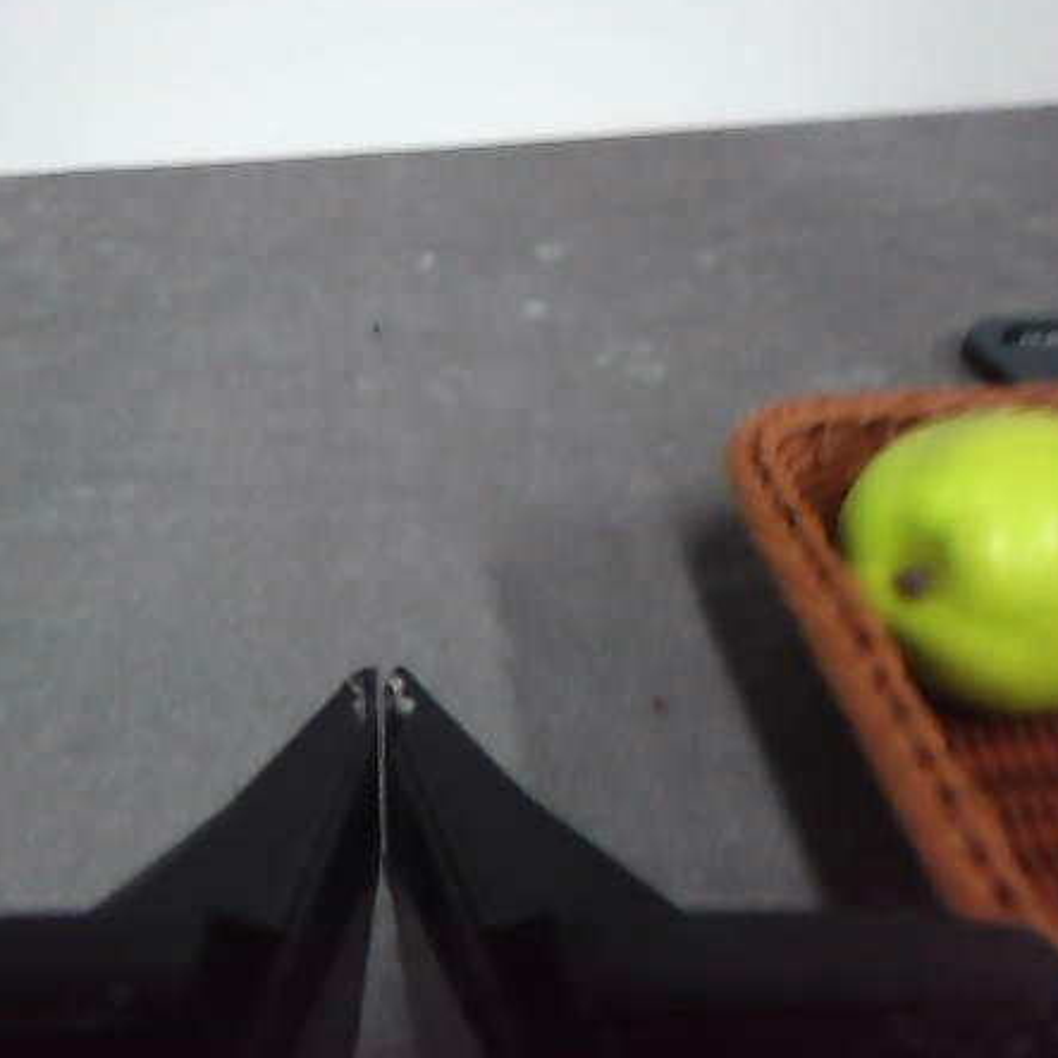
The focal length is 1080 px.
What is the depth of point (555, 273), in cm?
55.5
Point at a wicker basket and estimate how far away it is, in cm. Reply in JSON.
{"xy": [980, 832], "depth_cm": 19.0}
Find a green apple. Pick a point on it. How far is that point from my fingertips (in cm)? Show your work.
Where the fingertips would meet: pixel (380, 705), depth ~ 13.3 cm
Green apple: pixel (987, 519), depth ~ 23.9 cm
Forward = object depth - fingertip depth = 23.9 - 13.3 = 10.6 cm
Right of the fingertips ~ 13.3 cm
Down from the fingertips ~ -2.0 cm
Straight-line distance = sqrt(forward**2 + right**2 + down**2) = sqrt(10.6**2 + 13.3**2 + (-2.0)**2) = 17.1 cm
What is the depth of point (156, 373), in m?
0.487
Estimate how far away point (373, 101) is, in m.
0.726
